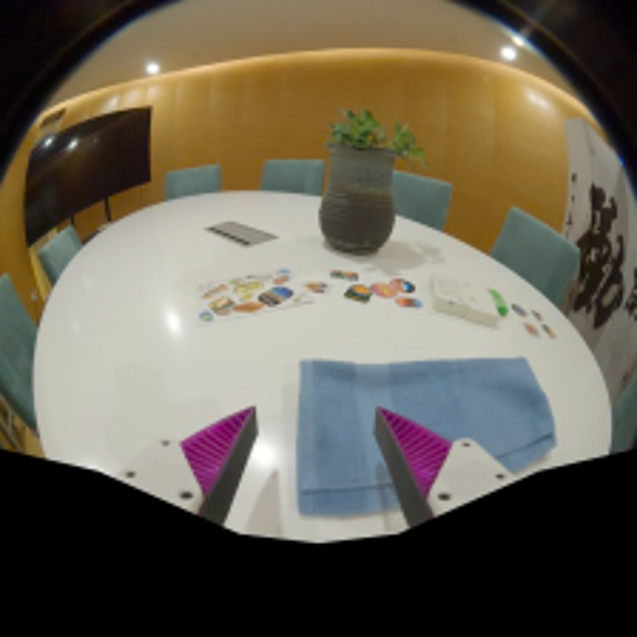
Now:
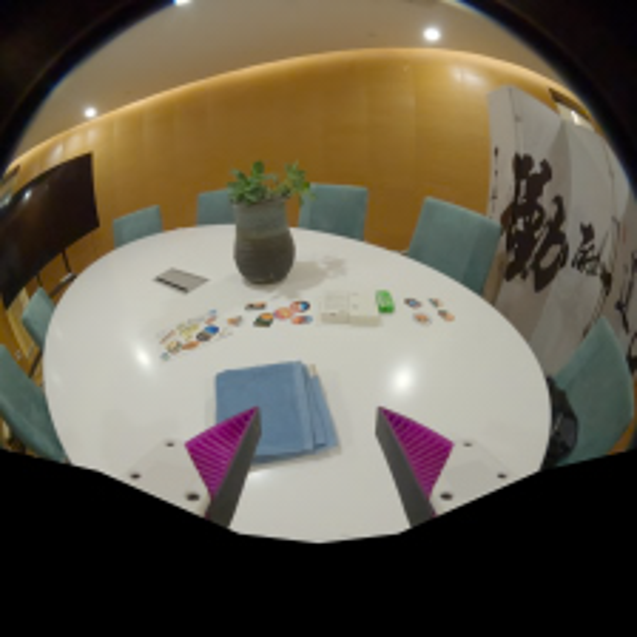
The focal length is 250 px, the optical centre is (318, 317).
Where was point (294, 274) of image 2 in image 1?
[386, 250]
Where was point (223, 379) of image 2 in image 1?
[313, 366]
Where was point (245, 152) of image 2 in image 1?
[317, 132]
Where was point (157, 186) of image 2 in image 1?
[219, 151]
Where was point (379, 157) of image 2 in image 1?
[456, 161]
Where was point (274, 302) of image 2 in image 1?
[368, 275]
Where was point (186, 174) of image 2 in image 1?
[251, 145]
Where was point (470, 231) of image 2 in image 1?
[553, 251]
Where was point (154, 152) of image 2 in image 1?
[220, 117]
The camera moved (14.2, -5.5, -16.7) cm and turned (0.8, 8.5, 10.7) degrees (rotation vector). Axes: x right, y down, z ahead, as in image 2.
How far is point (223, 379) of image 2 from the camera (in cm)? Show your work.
Same point in image 1: (313, 366)
Lens distortion: too large to triangulate
Depth by eye ≈ 42.5 cm
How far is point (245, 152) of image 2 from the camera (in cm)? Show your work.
Same point in image 1: (317, 132)
Lens distortion: too large to triangulate
Depth by eye ≈ 258.3 cm
